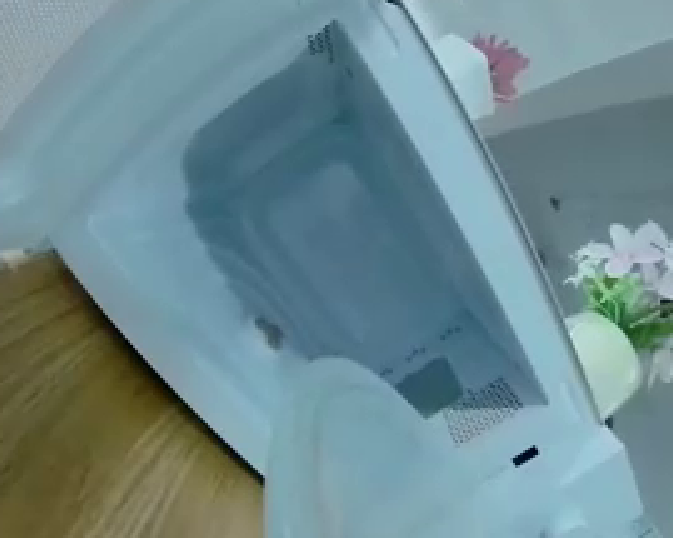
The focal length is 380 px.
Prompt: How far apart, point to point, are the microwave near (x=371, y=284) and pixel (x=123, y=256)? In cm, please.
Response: 29.2 cm

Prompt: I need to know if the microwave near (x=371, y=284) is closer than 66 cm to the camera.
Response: yes

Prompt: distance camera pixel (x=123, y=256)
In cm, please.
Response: 23.6 cm

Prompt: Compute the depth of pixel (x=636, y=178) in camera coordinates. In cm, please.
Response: 257.5 cm

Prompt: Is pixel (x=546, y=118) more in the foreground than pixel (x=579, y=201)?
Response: yes

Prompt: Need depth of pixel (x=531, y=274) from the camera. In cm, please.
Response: 20.8 cm

